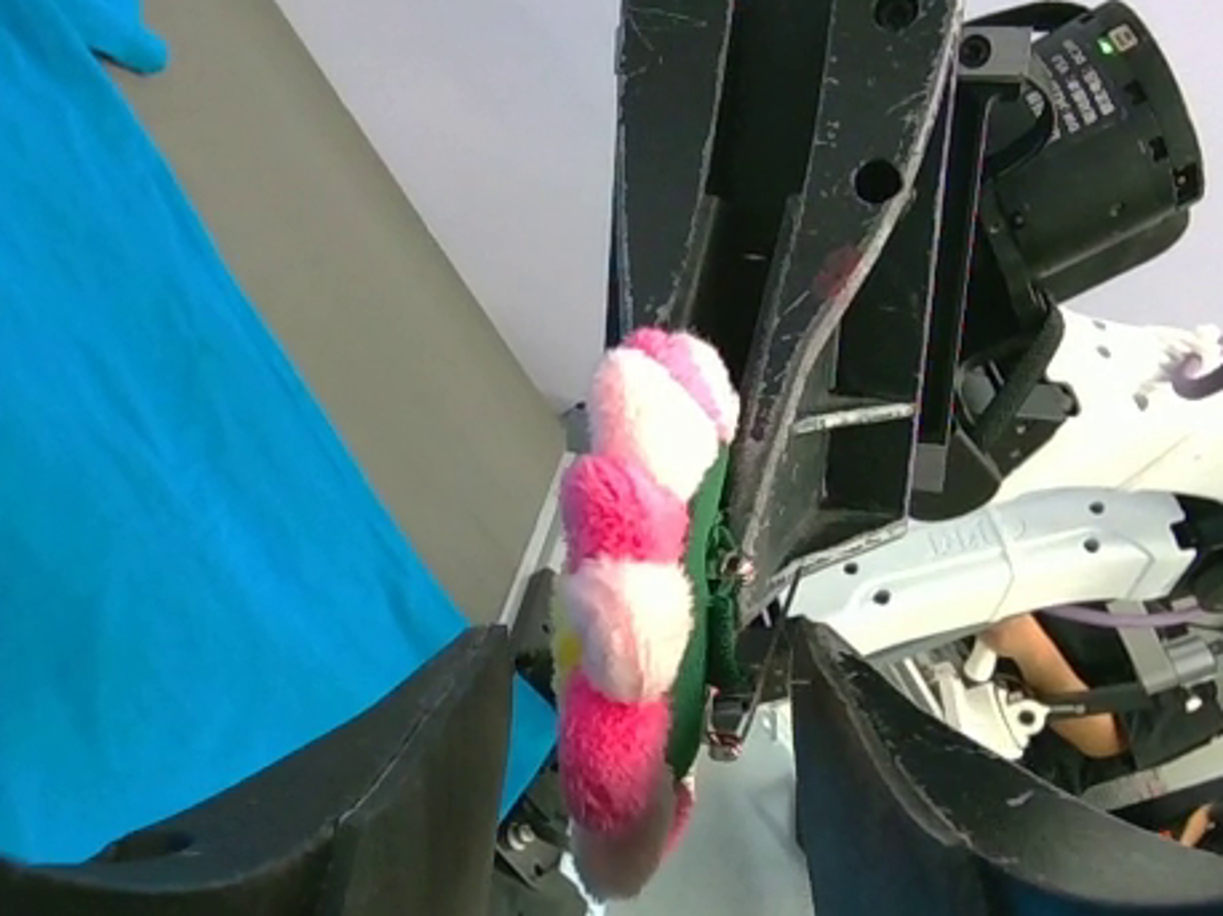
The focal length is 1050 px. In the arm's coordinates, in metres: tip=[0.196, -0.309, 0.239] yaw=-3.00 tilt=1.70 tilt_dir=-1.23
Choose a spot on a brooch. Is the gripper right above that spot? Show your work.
Brooch: pixel (639, 591)
Spot straight below the gripper: (645, 646)
Gap right in the image ~ -0.032 m
Gap up in the image ~ -0.033 m (measured in the arm's xy plane; from this camera angle, the point appears above the landing spot)
Image right, in the arm's axes = (cos(yaw), sin(yaw)) = (cos(-3.00), sin(-3.00)) = (-0.990, -0.141)
Image up, in the arm's axes = (-sin(yaw), cos(yaw)) = (0.141, -0.990)
Move = gap right * image right + gap up * image up = -0.032 * (-0.990, -0.141) + (-0.033) * (0.141, -0.990) = (0.027, 0.037) m
New position = tip + move = (0.196, -0.309) + (0.027, 0.037) = (0.223, -0.272) m
Length of the move = sqrt(0.027**2 + 0.037**2) = 0.046 m
Lined up (within 0.02 m)? 0.046 >= 0.02, so no
